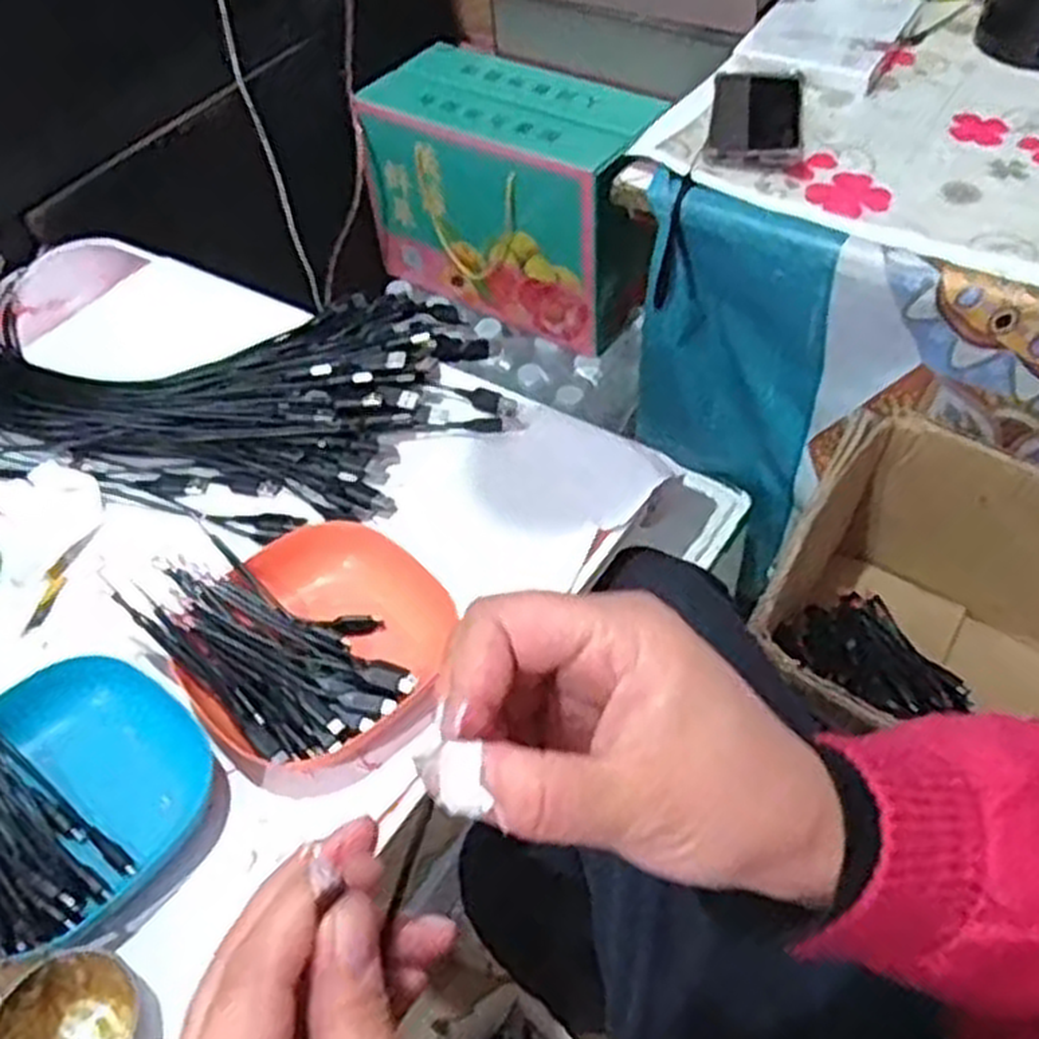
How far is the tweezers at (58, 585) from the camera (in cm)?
60.4
